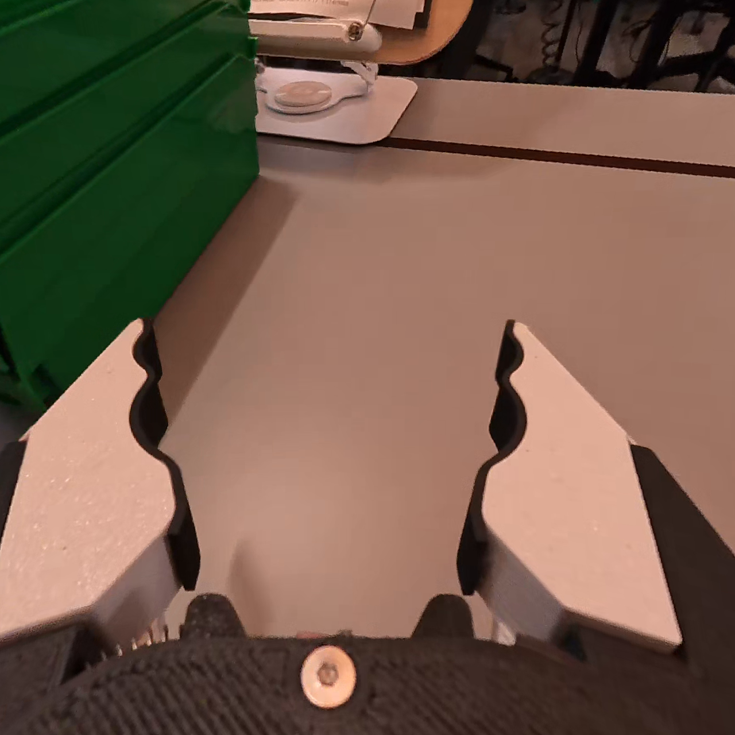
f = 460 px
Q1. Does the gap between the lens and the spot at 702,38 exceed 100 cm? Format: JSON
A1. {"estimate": true}

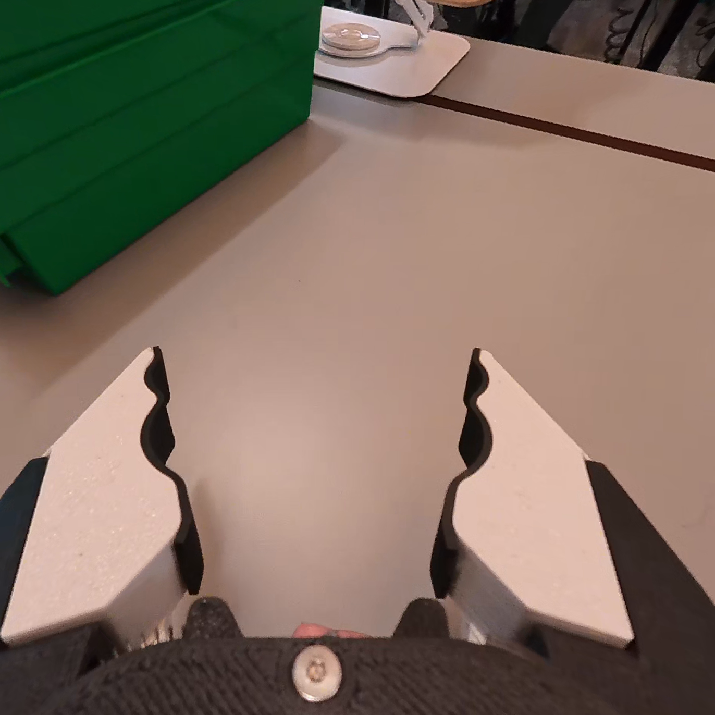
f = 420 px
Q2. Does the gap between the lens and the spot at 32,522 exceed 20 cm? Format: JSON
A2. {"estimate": false}

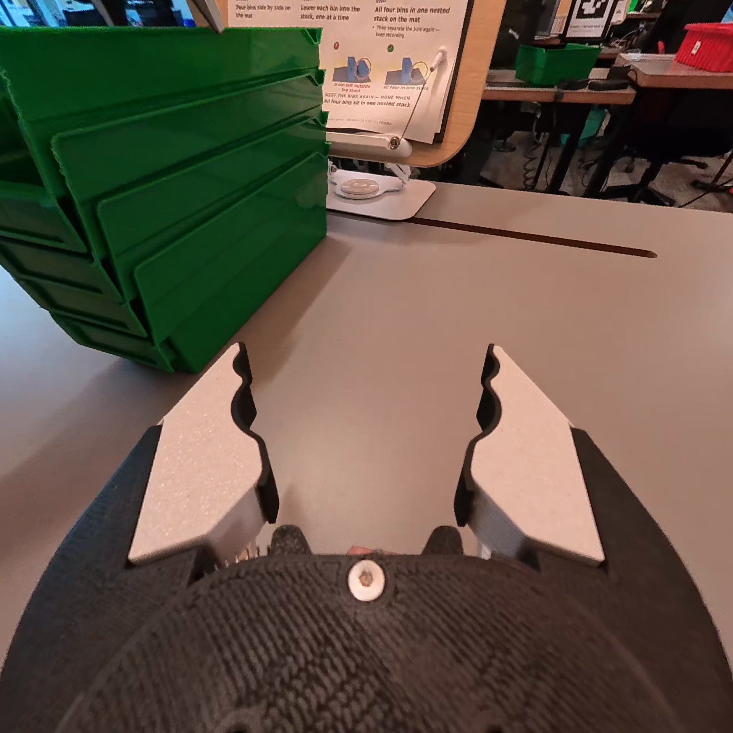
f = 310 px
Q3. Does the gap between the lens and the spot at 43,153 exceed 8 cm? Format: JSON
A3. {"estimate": true}

